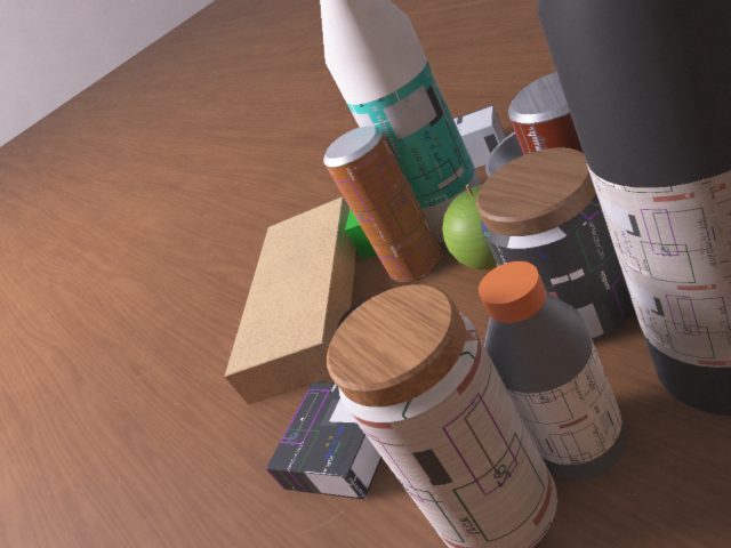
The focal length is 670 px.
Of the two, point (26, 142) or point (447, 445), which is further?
point (26, 142)

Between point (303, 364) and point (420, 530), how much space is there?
17.8cm

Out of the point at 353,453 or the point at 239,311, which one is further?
the point at 239,311

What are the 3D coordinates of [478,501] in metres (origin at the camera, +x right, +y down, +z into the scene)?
(0.054, 0.109, 0.320)

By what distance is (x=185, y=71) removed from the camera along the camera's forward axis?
6.042 feet

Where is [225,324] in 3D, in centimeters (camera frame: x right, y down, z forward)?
(-14.3, 5.2, 68.3)

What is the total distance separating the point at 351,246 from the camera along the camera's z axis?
0.664 m

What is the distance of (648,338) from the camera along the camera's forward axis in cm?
37.0

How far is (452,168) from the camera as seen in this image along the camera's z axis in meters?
0.576

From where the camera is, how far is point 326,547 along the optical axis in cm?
41.6

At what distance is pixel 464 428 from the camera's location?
0.296m

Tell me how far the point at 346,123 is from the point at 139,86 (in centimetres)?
127.3

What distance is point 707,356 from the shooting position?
1.104ft

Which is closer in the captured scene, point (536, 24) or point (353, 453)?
point (353, 453)

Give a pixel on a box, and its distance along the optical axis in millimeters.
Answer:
(324, 449), 442 millimeters

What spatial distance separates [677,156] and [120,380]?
0.593 m

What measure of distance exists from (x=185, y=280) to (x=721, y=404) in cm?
61.3

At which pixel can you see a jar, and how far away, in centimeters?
[557, 233], 39.0 centimeters

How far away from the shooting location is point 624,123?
10.62 inches

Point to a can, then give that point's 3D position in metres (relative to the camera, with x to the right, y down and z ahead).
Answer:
[384, 203], at (0.015, -0.057, 0.538)
